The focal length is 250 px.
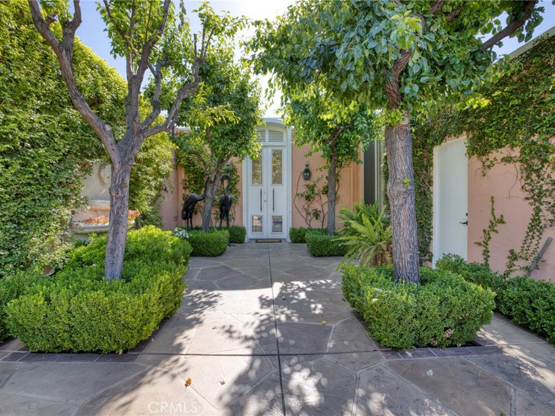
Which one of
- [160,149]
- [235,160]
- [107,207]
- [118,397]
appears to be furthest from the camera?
[235,160]

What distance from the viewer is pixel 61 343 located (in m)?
2.16

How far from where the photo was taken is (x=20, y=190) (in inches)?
109

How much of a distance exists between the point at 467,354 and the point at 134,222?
5.60 meters

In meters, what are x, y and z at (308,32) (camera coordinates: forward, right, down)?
(2.45, 0.30, -1.71)

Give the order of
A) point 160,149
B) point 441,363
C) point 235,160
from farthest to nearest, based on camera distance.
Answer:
point 235,160 → point 160,149 → point 441,363

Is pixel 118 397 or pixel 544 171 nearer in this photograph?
pixel 118 397

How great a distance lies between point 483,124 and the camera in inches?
136

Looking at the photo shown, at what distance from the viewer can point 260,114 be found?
588 centimetres

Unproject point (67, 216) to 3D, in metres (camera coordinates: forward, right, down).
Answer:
(3.29, -2.76, 0.11)

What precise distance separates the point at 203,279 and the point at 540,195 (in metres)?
4.72

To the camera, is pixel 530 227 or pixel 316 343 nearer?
pixel 316 343

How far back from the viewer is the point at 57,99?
3151mm

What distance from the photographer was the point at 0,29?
103 inches

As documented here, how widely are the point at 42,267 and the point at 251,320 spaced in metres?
2.56

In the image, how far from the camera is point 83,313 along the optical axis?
2098mm

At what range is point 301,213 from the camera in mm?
8581

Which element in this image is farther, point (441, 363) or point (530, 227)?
point (530, 227)

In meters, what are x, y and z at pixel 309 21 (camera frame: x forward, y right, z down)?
(2.36, 0.30, -1.76)

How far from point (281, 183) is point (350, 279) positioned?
5.83 metres

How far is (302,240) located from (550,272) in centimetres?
549

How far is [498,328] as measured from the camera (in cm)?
267

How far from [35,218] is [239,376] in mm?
2940
